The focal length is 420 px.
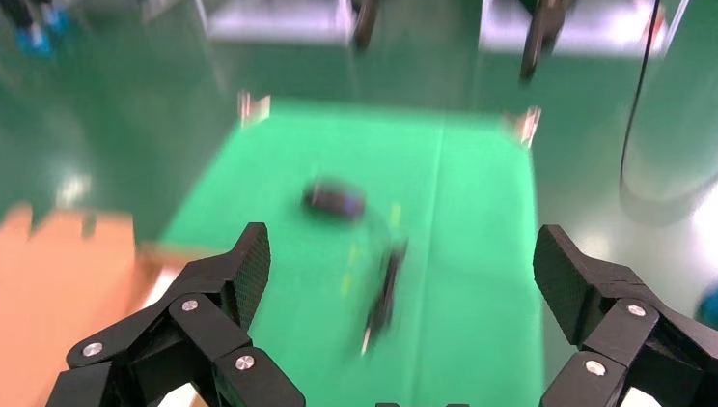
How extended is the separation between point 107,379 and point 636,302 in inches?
4.86

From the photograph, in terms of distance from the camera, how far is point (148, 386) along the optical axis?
0.335 feet

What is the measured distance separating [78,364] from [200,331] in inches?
0.95

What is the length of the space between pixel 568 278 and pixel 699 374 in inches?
1.67

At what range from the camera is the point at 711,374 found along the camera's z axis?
87 millimetres

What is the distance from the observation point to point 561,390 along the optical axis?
3.01 inches

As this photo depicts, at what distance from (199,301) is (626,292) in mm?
114

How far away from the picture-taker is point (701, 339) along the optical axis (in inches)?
3.63

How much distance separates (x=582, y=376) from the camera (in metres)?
0.080

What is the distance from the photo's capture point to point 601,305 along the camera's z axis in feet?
0.366

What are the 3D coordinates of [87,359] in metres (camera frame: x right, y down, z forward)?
(-0.058, 0.033, 0.092)

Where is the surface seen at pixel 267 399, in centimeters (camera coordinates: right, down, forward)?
(-1.7, 3.6, 7.8)

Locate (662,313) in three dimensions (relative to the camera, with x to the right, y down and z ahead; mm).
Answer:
(77, 28, 101)

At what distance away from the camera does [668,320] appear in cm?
10.0

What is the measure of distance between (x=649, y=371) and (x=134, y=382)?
0.408 feet

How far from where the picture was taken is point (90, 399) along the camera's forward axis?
8.0 centimetres

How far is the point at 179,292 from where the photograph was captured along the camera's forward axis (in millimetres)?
116
